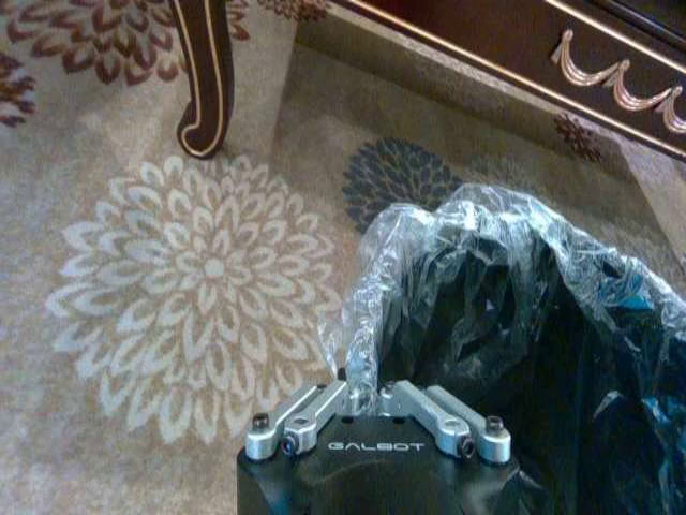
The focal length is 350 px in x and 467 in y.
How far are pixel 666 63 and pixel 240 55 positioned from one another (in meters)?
0.861

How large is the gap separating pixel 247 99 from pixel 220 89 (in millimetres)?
220

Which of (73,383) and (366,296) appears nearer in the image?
(366,296)

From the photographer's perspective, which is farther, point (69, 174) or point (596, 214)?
point (596, 214)

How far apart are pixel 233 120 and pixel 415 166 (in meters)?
0.452

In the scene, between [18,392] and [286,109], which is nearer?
[18,392]

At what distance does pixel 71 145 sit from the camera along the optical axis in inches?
24.36

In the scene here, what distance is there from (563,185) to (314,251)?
86.9 centimetres

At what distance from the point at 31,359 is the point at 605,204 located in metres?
1.446

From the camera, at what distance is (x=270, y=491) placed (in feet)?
0.353

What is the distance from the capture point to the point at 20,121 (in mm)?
609

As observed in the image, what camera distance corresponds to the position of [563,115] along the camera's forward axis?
133.0 cm

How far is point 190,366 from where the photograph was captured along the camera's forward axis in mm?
515

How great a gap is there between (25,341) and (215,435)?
27.1 cm

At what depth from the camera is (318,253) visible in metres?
0.684

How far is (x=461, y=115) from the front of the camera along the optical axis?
108.9 centimetres

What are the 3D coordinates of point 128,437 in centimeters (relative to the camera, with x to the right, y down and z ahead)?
(-29.1, 17.7, 45.3)

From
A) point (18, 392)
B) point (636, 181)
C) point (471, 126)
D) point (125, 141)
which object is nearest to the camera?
point (18, 392)

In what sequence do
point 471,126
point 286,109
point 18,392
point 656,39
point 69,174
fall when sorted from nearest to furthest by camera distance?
point 18,392 < point 656,39 < point 69,174 < point 286,109 < point 471,126

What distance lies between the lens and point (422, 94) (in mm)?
1070

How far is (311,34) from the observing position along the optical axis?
3.363ft

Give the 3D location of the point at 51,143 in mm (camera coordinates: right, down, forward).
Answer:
(-526, -153, 609)

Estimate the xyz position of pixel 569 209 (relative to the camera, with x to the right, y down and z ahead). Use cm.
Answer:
(66.7, -11.0, 104.1)
